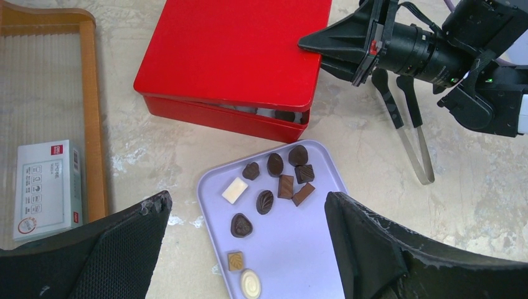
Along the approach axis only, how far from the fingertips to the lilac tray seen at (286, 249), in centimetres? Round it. 7 centimetres
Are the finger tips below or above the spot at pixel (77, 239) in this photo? Above
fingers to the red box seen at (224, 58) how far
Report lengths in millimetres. 248 millimetres
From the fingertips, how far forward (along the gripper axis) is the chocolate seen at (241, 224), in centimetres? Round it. 9 centimetres
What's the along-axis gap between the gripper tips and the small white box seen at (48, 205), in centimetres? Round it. 8 centimetres
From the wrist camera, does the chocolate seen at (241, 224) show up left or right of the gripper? Left
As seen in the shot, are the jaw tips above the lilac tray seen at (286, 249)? Yes
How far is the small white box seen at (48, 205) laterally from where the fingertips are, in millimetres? Left: 243 millimetres
